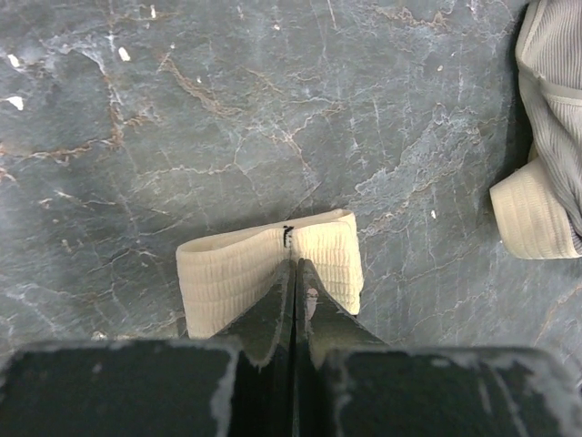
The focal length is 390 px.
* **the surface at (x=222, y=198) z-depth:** 14.3 centimetres
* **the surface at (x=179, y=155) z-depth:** 13.1 centimetres
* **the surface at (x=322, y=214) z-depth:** 15.8 centimetres
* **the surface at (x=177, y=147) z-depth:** 13.1 centimetres
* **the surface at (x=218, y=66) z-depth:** 13.3 centimetres
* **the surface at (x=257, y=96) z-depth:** 14.3 centimetres
